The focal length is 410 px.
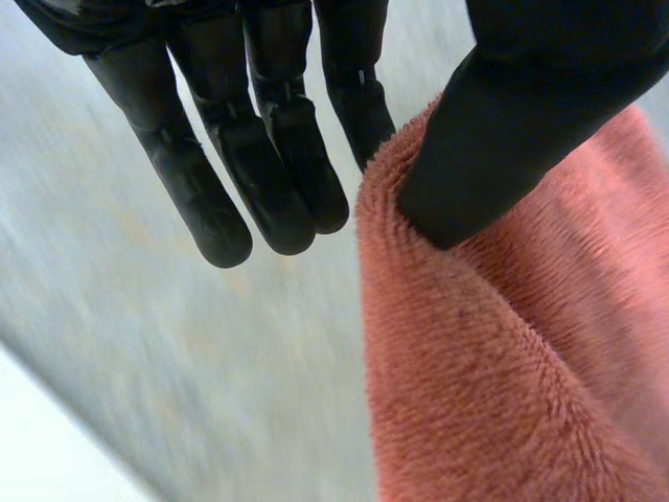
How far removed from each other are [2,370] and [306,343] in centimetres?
39.1

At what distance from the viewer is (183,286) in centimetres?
54.6

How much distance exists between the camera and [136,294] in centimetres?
54.3

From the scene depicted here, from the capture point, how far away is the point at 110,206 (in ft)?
1.821

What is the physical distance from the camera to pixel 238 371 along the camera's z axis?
535 mm

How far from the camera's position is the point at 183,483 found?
51.9cm

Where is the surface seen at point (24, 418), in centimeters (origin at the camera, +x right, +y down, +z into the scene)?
(-38.1, 20.1, 49.9)

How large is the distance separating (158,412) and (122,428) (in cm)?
4.9

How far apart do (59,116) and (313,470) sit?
1.940 feet

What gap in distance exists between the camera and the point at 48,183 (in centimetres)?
55.7

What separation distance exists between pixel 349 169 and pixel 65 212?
391 mm

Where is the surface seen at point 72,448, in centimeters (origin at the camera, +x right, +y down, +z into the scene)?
(-32.0, 23.6, 49.5)

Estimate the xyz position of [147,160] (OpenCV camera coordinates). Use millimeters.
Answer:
(-259, -130, 563)

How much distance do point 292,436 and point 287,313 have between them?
159 millimetres

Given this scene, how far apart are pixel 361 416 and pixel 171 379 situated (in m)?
0.251

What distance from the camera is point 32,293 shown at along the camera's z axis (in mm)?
541

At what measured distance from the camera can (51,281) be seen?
543mm

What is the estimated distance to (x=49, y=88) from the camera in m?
0.572
